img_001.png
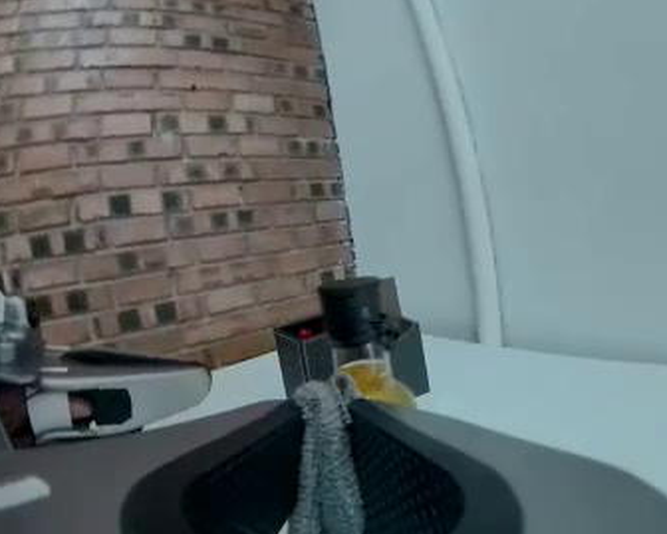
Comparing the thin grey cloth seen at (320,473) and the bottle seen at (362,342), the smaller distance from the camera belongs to the thin grey cloth.
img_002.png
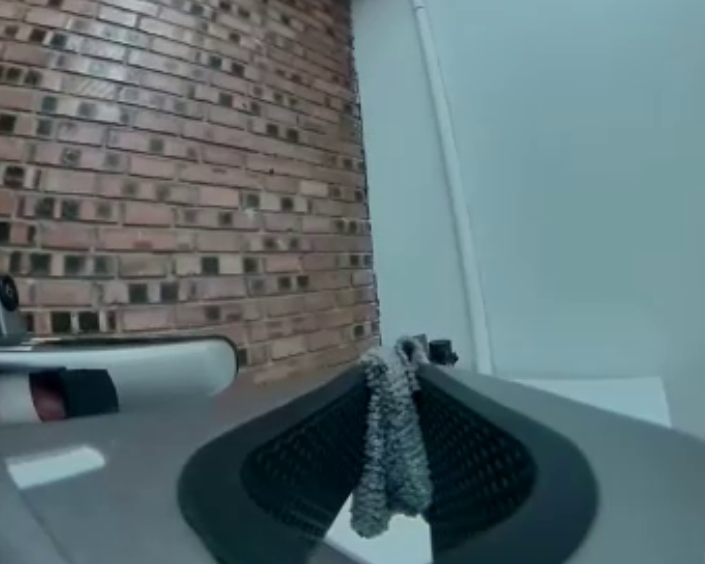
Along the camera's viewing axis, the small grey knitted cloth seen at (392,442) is 103 millimeters out.
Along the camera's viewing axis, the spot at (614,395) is 483 millimeters out.
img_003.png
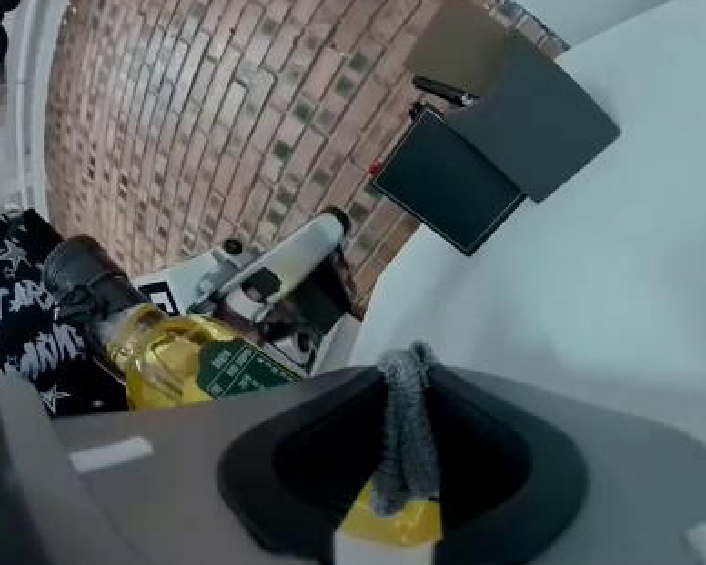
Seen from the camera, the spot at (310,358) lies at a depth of 244 millimeters.
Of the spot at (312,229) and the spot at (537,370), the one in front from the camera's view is the spot at (537,370).
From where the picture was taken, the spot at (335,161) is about 587 millimeters away.
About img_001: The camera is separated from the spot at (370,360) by 143 millimeters.
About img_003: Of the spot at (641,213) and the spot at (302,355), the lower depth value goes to the spot at (641,213).
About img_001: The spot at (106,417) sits 119 millimeters from the camera.
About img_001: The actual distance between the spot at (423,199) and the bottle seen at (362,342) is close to 515 millimeters.
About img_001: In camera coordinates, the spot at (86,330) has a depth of 485 millimeters.
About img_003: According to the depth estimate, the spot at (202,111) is 610 millimeters from the camera.
